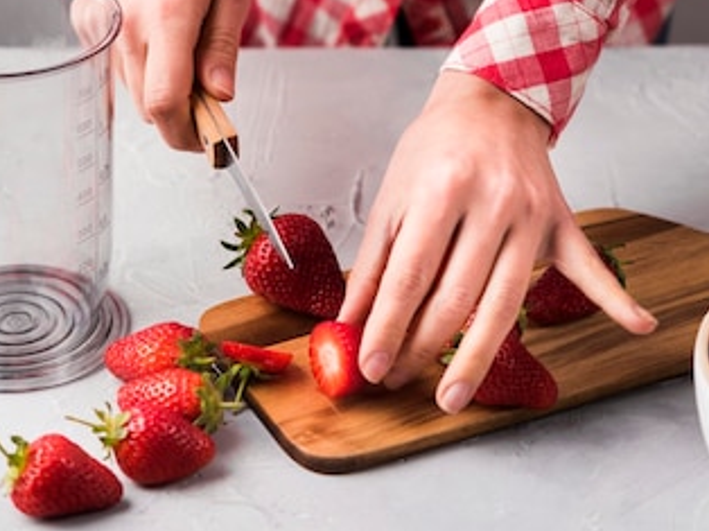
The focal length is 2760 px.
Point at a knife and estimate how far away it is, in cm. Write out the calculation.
Pixel: (229, 161)
Opposite edges: (195, 89), (290, 267)
Apparent span = sqrt((290 - 195)^2 + (267 - 89)^2) = 202 px
Real span ≈ 8.4 cm
Depth = focal length * real span / apparent span = 2760 * 8.4 / 202 = 114.8 cm
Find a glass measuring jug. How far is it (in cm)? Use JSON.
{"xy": [5, 172], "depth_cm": 112.3}
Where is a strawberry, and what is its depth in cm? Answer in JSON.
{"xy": [55, 475], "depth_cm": 104.2}
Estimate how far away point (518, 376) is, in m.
1.10
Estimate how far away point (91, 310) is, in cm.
116.0
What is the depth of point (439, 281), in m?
1.12
